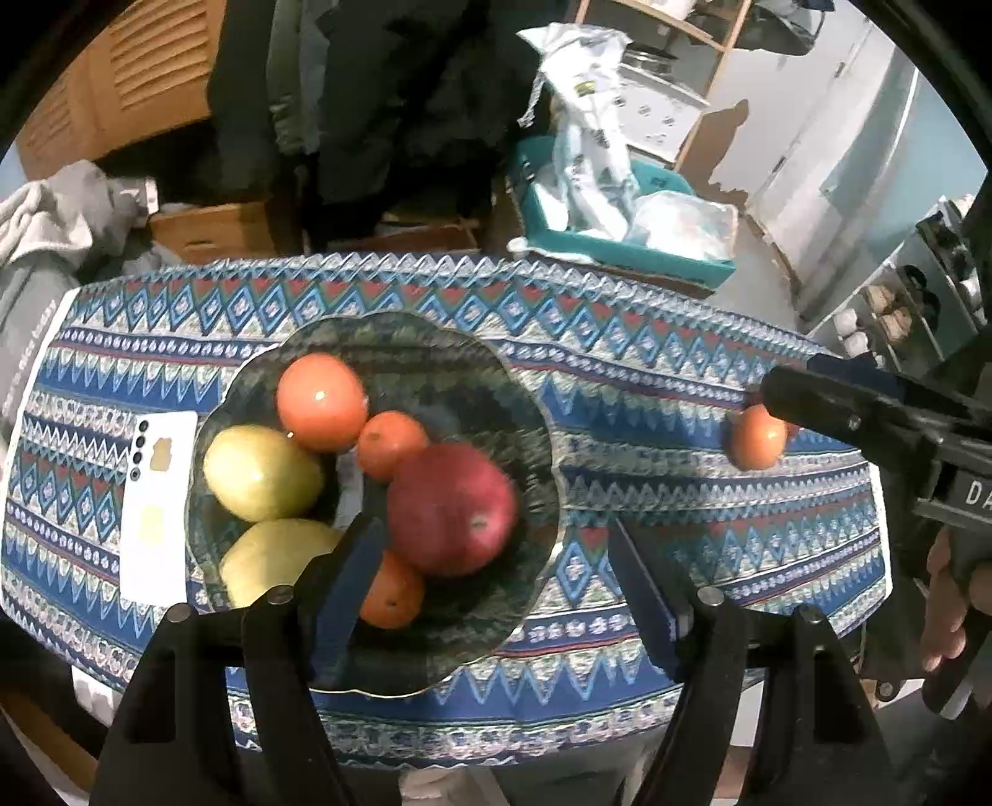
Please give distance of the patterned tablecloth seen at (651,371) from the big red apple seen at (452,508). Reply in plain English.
The distance is about 10.0 in.
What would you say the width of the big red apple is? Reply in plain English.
About 2.8 in.
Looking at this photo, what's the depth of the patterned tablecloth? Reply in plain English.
Its depth is about 13.6 in.
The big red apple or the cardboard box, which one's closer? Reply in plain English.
The big red apple, by the look of it.
